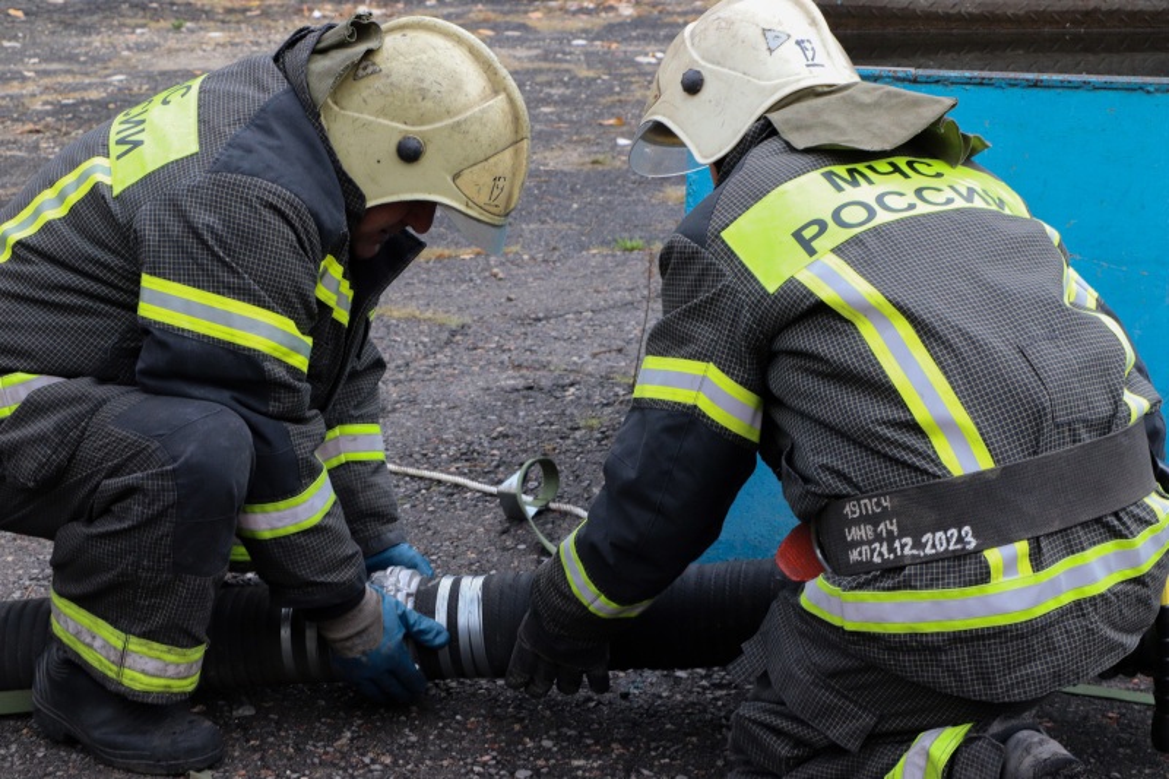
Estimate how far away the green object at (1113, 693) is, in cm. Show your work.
Edges: (1062, 689), (1153, 701)
Physical size ≈ 19.4 cm
Size in pixels = √((1153 - 1062)² + (701 - 689)²) = 92 px
Focal length ≈ 2380 px
Depth = focal length × physical size / size in pixels = 2380 × 19.4 / 92 = 501.9 cm
